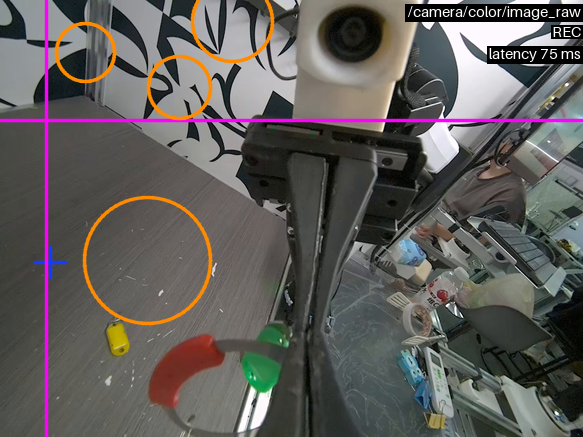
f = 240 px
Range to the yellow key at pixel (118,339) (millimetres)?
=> 392 mm
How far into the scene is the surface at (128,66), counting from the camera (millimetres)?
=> 720 mm
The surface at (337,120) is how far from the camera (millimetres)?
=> 127 mm
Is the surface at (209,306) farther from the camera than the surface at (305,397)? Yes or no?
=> yes
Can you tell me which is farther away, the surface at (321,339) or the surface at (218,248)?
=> the surface at (218,248)
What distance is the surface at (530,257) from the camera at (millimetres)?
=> 491 mm
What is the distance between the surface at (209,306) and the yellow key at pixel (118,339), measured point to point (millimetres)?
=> 147 mm
